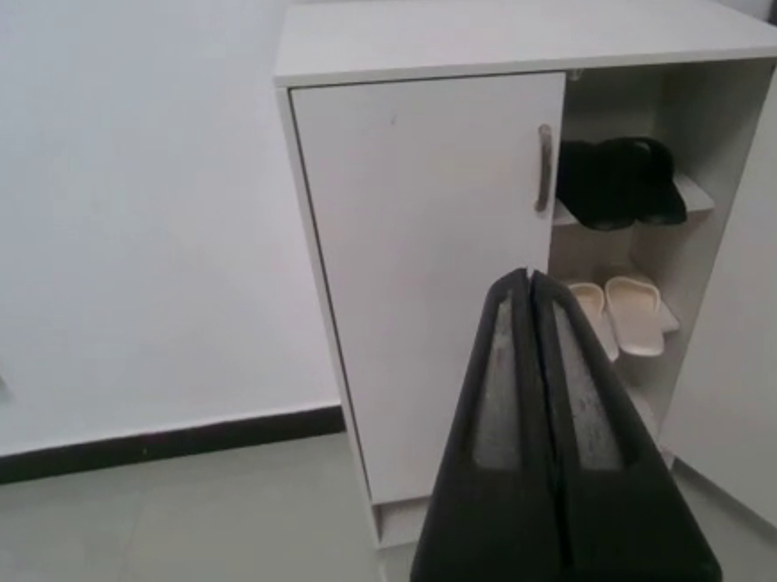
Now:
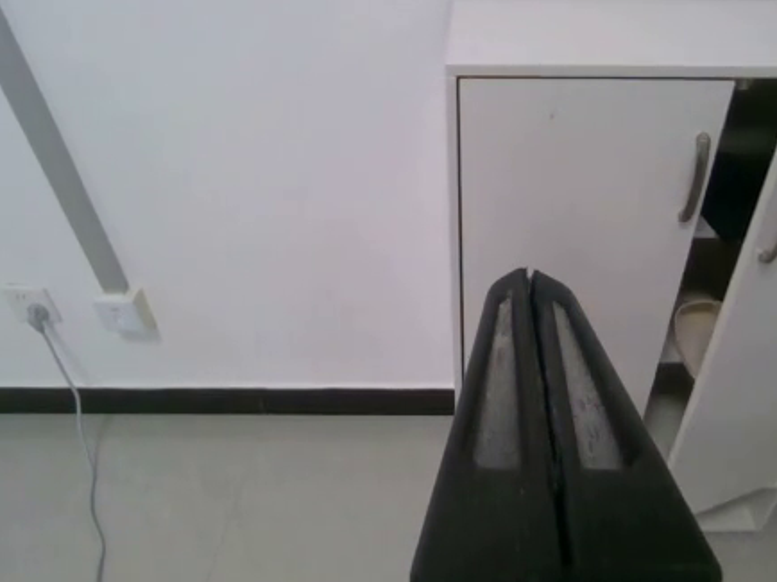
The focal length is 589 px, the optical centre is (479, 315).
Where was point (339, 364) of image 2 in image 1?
[224, 397]
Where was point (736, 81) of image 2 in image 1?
[567, 72]
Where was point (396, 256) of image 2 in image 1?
[268, 277]
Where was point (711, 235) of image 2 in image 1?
[571, 221]
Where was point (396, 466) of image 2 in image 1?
[300, 493]
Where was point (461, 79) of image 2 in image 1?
[292, 90]
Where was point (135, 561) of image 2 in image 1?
out of view
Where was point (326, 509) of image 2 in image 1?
[229, 551]
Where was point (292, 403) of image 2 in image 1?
[178, 446]
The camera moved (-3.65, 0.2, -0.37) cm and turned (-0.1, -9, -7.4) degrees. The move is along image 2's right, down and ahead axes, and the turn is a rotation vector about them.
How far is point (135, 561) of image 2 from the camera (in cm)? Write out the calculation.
Same point in image 1: out of view, so can't triangulate
Depth ≈ 95.2 cm
